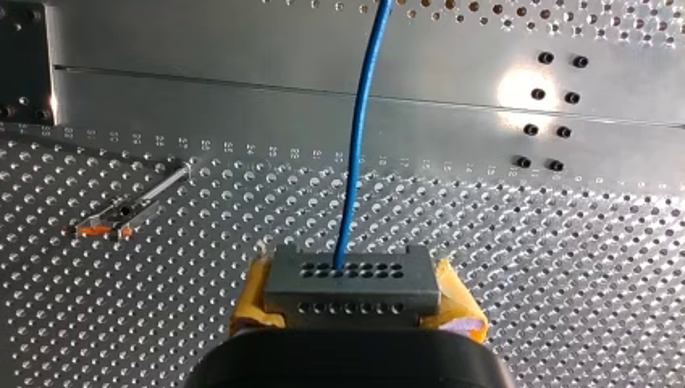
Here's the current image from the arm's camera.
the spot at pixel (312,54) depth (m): 0.41
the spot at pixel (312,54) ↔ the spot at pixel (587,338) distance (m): 0.39
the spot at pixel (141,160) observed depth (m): 0.44
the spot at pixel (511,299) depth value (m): 0.49
